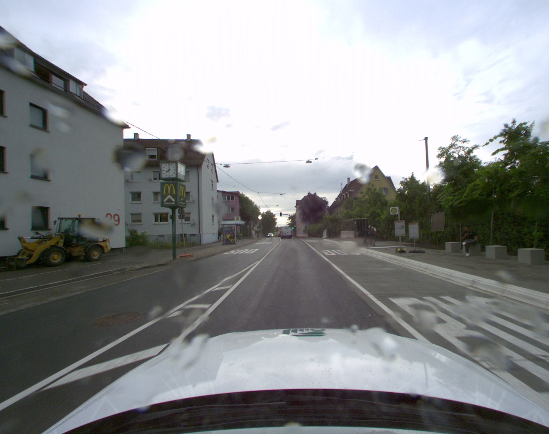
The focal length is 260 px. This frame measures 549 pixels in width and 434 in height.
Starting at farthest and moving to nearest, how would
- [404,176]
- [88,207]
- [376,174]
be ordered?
[376,174]
[404,176]
[88,207]

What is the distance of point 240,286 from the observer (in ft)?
25.2

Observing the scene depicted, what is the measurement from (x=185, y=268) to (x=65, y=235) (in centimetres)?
845

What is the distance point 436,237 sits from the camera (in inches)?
685

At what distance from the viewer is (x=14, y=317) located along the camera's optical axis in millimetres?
5858

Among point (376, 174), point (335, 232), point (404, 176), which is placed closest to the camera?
point (404, 176)

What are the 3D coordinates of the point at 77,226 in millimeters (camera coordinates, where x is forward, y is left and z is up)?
(16067, 10966, -581)

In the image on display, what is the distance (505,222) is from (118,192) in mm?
25045

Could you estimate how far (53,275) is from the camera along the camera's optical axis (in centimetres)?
1205

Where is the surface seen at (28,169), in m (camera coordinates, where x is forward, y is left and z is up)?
(15.90, 13.22, 2.50)

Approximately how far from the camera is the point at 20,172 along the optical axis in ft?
50.9

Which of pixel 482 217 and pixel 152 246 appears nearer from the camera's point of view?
pixel 482 217

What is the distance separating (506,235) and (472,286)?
7244mm

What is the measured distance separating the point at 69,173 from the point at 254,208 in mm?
51017

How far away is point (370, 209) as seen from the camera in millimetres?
37795

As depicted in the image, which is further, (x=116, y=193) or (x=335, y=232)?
(x=335, y=232)

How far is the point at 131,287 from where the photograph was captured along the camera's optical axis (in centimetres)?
833

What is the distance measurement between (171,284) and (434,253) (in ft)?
39.9

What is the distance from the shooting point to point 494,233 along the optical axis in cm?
1186

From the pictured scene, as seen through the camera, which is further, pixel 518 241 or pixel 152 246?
pixel 152 246

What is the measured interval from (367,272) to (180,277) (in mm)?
6591

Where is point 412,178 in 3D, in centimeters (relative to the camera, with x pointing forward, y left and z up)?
(2226, -1219, 331)

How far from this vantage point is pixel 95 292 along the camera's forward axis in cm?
795
